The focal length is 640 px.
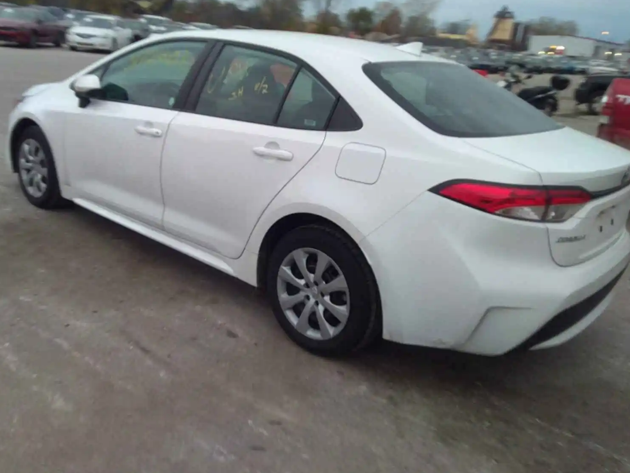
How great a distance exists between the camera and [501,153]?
291cm

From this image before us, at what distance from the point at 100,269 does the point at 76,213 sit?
1.21 m

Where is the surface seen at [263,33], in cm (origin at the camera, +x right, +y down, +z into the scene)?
(-33, -129, 401)

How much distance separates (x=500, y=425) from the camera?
302cm

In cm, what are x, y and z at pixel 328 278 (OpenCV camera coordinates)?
(7, 21, 327)

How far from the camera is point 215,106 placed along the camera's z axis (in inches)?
148

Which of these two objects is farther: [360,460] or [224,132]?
[224,132]

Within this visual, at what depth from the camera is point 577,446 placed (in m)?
2.92

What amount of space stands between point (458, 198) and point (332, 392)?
1.11 m

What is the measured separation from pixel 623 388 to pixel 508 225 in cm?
135

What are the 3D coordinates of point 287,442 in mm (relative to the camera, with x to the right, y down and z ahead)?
(-119, 877, 2739)

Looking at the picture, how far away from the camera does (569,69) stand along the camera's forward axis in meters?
48.3

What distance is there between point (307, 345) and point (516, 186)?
136 centimetres

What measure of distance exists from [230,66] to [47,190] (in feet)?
6.93

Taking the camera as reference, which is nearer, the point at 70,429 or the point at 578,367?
the point at 70,429

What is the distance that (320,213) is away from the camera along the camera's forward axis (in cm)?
316

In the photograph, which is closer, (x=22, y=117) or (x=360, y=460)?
(x=360, y=460)

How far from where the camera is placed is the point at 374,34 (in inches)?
1911

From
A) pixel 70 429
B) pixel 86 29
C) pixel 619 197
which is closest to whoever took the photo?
pixel 70 429

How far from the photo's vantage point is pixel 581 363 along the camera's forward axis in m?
3.68

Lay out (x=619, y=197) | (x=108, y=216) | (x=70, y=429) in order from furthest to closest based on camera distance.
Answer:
(x=108, y=216)
(x=619, y=197)
(x=70, y=429)

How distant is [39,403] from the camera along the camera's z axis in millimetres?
2805

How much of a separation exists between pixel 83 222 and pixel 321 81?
2618mm
